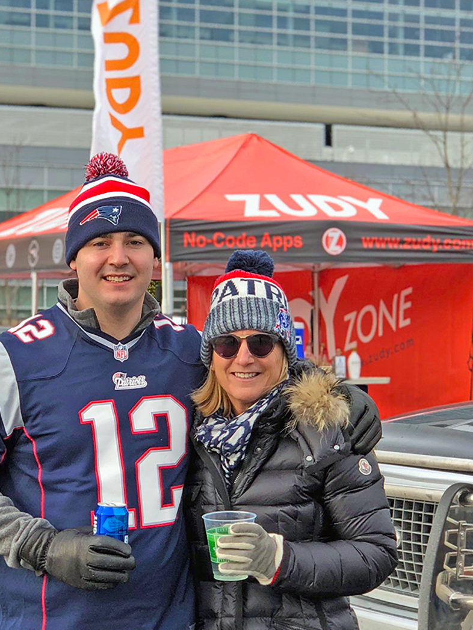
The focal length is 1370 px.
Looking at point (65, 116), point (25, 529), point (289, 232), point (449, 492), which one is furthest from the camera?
point (65, 116)

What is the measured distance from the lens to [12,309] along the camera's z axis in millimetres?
50167

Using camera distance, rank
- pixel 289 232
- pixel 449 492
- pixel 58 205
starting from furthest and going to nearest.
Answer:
pixel 58 205 → pixel 289 232 → pixel 449 492

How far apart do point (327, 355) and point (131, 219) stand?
11.1 meters

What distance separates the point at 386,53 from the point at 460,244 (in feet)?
209

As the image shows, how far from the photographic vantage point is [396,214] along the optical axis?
485 inches

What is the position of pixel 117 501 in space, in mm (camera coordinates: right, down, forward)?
(-238, 374, 2739)

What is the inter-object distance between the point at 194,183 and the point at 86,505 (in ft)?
31.5

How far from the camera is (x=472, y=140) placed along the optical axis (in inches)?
2753

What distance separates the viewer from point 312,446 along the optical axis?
2.82 m

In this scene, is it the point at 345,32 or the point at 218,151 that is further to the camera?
the point at 345,32

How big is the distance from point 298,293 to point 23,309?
38806 millimetres

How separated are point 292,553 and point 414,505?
1498mm

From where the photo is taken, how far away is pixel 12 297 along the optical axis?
52.0 meters

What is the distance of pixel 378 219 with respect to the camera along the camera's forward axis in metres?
11.9

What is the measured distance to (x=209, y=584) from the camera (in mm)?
2862

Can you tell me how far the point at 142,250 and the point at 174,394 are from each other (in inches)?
12.7

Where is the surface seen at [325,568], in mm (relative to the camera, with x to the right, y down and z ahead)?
(175, 503, 2736)

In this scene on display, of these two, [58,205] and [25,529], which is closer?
[25,529]

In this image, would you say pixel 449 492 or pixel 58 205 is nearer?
pixel 449 492

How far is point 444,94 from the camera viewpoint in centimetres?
7395

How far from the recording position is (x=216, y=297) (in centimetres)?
299

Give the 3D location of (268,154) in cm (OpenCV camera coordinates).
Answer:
(30, -151, 1293)
